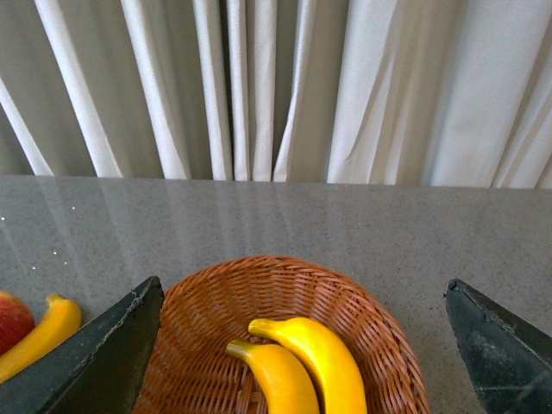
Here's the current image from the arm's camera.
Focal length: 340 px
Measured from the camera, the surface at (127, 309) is 8 cm away.
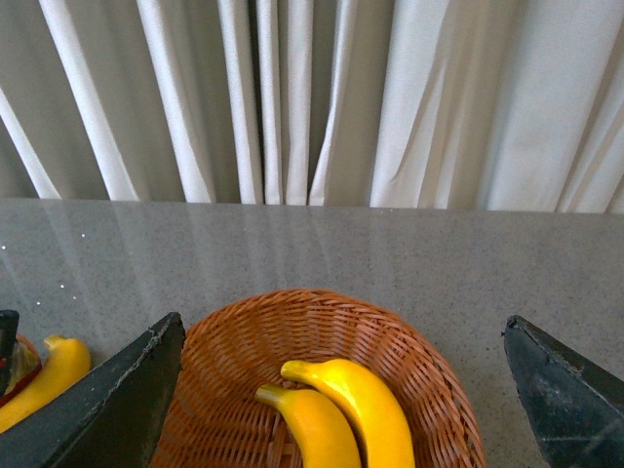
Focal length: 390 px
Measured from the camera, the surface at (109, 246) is 54 cm away.
